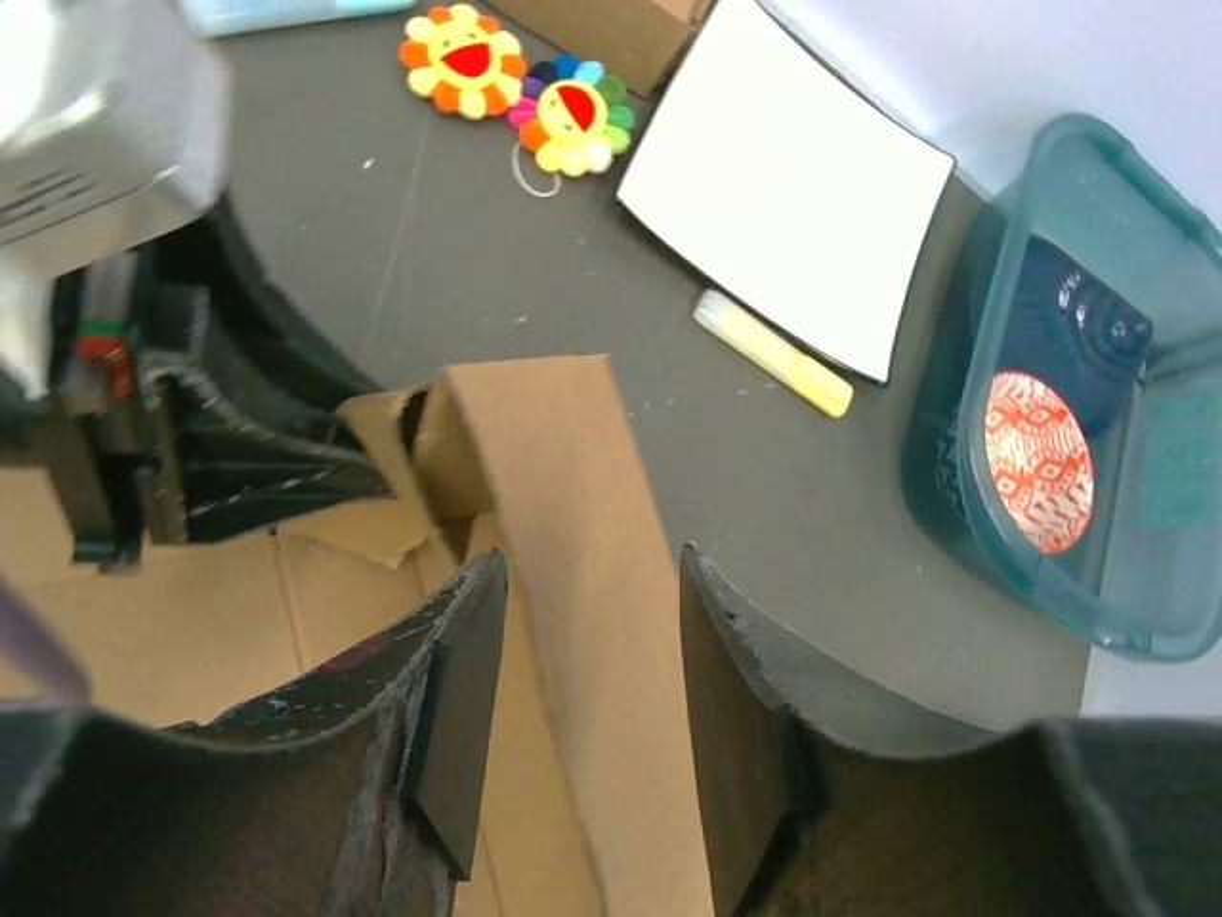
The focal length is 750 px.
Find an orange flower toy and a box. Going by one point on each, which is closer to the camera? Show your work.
Orange flower toy: at (464, 65), depth ~ 40.7 cm
Box: at (520, 467), depth ~ 20.3 cm
Comparison: 20.3 < 40.7
Closer to the camera: box
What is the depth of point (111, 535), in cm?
20.1
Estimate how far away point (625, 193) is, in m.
0.43
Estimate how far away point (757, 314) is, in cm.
46.1
